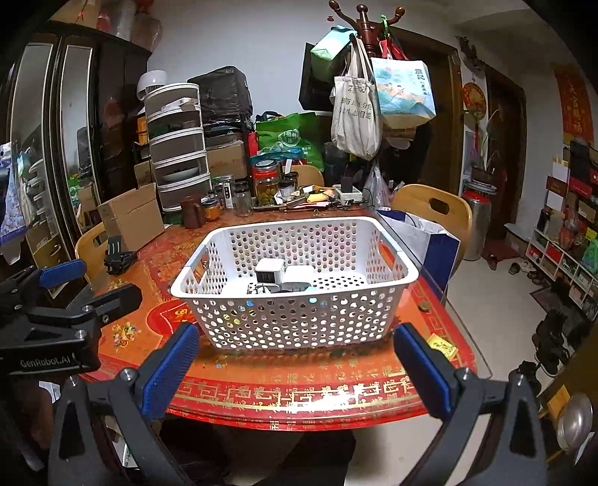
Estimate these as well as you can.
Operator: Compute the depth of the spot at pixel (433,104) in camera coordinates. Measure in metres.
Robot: 0.69 metres
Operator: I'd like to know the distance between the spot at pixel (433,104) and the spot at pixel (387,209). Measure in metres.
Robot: 0.56 metres
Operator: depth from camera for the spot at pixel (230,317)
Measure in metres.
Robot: 0.27 metres
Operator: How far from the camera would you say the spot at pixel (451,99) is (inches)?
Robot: 54 inches
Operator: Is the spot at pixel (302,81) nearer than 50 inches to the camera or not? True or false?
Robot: true
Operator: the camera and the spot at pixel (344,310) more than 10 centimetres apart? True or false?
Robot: true
